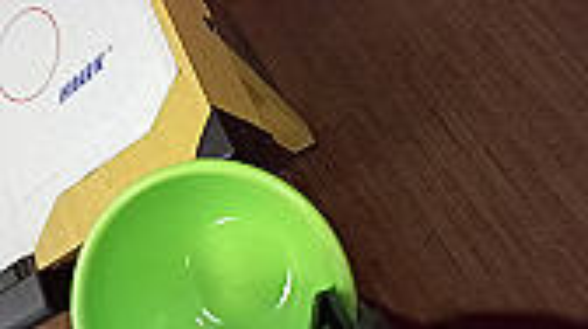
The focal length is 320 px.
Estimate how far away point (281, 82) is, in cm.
112.1
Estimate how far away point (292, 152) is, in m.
1.060
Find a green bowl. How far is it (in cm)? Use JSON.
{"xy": [211, 253], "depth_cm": 20.2}
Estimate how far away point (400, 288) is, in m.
0.951
